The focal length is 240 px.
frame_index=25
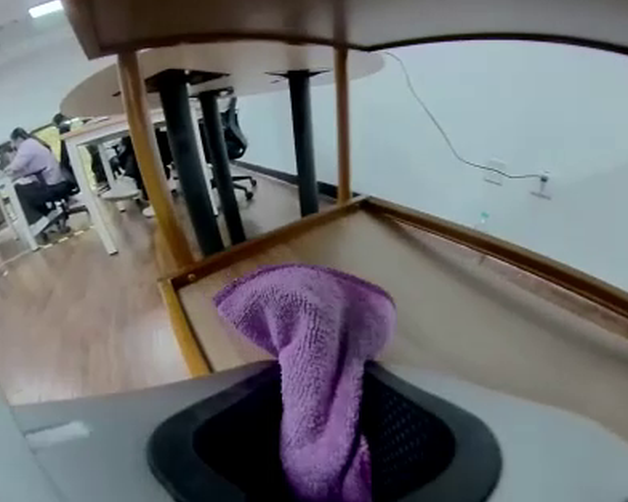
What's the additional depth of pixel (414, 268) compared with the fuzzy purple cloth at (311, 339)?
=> 141 millimeters
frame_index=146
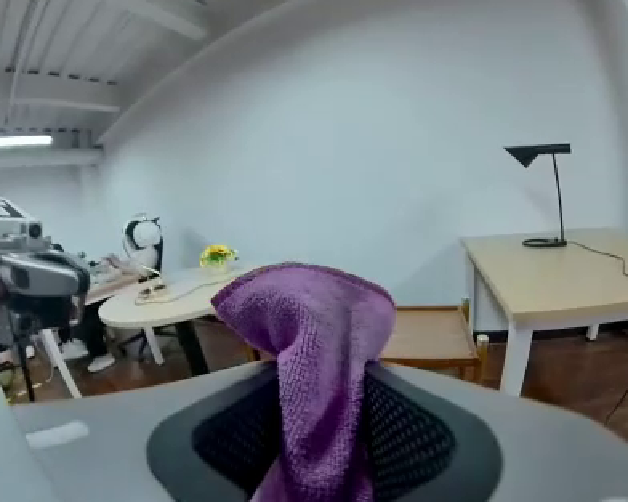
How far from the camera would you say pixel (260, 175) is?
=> 1697 millimeters
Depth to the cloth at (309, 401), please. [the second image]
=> 87 millimeters
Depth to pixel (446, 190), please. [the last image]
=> 1190 millimeters
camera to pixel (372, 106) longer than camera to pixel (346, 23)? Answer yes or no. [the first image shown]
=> yes
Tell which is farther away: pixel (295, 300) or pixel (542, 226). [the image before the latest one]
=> pixel (542, 226)
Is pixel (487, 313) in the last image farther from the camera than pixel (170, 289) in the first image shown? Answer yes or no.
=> yes
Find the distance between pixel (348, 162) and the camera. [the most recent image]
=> 1401 millimeters
